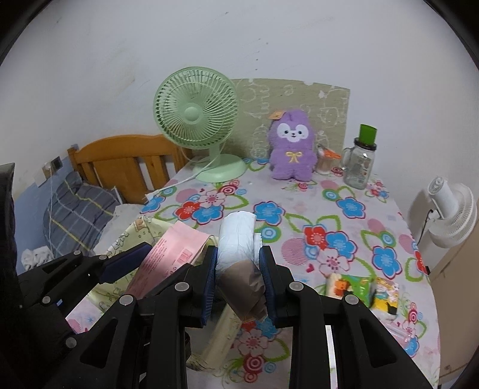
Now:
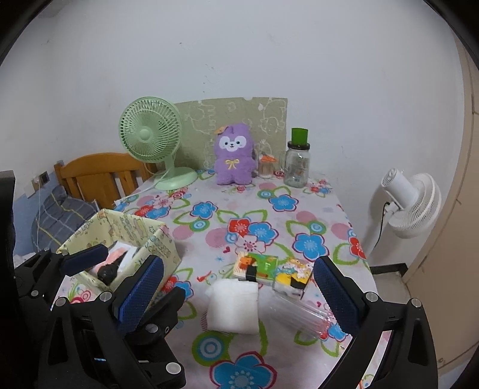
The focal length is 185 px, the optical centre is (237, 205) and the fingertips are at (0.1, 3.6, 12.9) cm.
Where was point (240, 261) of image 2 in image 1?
[335, 286]
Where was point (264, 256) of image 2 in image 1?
[356, 279]
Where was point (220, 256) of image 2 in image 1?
[303, 276]
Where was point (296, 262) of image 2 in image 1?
[386, 284]
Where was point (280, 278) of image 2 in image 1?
[379, 304]
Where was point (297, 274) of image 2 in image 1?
[389, 298]
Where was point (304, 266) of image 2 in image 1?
[392, 288]
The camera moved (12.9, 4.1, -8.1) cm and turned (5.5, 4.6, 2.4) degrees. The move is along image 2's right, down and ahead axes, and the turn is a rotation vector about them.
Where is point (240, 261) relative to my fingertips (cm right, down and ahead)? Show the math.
In image 1: (335, 286)
Lens distortion: too large to triangulate
Estimated depth ≈ 31.1 cm
Right of the camera ≈ 0.5 cm
Down from the camera ≈ 9.8 cm
From the fingertips = (right, down, depth) − fingertips = (0.5, 9.8, 31.1) − (0.1, 3.6, 12.9) = (0.4, 6.2, 18.2) cm
Would the fingertips close on that exact spot? no
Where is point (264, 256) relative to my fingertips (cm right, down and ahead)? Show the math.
In image 1: (356, 279)
Lens distortion: too large to triangulate
Estimated depth ≈ 31.4 cm
Right of the camera ≈ 4.7 cm
Down from the camera ≈ 9.1 cm
From the fingertips = (right, down, depth) − fingertips = (4.7, 9.1, 31.4) − (0.1, 3.6, 12.9) = (4.6, 5.5, 18.5) cm
Would the fingertips close on that exact spot? no
